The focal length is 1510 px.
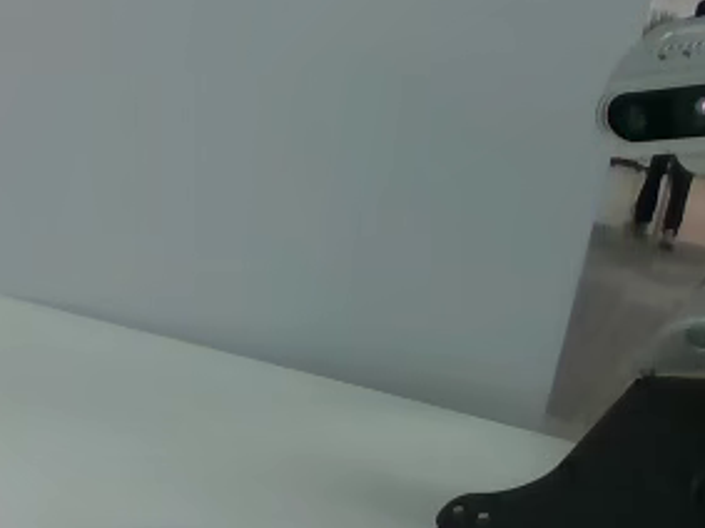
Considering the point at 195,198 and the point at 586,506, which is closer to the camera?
the point at 586,506

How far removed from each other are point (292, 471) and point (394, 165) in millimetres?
217

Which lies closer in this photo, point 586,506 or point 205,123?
point 586,506

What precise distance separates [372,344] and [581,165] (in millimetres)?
141

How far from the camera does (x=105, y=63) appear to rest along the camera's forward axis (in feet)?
2.652

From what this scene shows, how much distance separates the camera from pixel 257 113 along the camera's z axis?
0.798 meters

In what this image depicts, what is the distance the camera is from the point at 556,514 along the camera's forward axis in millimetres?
374

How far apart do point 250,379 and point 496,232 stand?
0.481 ft

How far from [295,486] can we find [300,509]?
2.5cm

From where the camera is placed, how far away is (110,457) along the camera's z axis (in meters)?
0.597

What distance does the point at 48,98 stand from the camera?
81.6 cm

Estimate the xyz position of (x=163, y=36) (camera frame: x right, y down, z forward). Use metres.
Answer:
(-0.099, -0.120, 0.801)

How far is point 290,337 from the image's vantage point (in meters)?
0.811

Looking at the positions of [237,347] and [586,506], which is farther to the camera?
[237,347]

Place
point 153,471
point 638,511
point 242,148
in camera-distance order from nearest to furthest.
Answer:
point 638,511 → point 153,471 → point 242,148

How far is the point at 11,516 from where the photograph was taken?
1.680ft

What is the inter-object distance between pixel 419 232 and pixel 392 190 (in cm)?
2.6

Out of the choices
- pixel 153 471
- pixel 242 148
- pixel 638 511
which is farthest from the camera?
pixel 242 148

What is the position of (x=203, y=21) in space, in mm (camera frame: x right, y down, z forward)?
(-78, -126, 796)

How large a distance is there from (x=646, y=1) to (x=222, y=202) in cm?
23.5

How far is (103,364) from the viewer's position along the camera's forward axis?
0.737 meters

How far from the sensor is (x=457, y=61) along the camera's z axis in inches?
30.55

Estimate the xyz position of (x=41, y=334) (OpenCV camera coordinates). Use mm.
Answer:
(-161, 36, 774)
